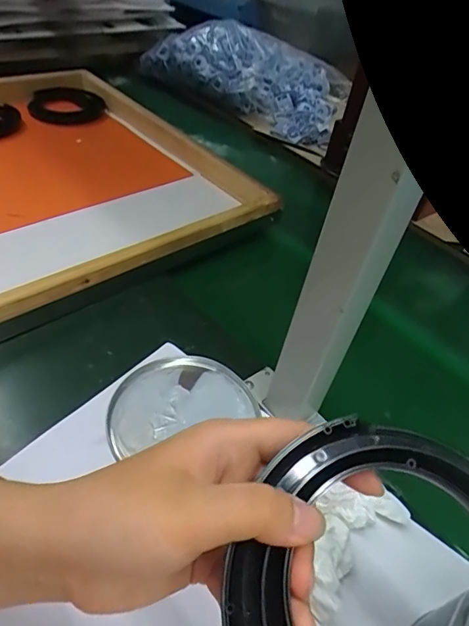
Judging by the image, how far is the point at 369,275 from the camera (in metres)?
0.290

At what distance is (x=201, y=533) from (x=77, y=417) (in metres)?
0.261

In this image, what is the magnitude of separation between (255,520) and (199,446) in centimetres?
4.4

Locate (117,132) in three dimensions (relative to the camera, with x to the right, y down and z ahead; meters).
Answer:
(-0.204, -0.315, 0.788)

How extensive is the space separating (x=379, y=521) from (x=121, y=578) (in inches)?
9.66

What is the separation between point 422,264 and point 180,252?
459 millimetres

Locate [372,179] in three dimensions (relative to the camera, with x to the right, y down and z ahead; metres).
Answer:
(0.075, -0.073, 0.246)

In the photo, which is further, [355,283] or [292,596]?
[355,283]

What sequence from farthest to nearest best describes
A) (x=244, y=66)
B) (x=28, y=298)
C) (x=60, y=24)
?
(x=244, y=66) → (x=60, y=24) → (x=28, y=298)

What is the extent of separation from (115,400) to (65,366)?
0.199 feet

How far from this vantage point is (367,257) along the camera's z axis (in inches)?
10.72

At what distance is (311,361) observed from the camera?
33.9cm

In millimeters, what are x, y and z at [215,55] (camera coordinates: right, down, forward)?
(-37, -489, 858)

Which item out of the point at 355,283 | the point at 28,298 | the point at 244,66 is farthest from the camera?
the point at 244,66

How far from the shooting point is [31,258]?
1.843ft

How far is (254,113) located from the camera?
889mm

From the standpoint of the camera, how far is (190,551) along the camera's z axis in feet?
0.531

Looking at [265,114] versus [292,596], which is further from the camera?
[265,114]

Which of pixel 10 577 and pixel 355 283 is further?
pixel 355 283

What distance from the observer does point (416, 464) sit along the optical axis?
18.6cm

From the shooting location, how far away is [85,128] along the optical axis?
0.757 meters

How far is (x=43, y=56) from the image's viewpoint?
2.503 ft

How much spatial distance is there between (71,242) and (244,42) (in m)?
0.556
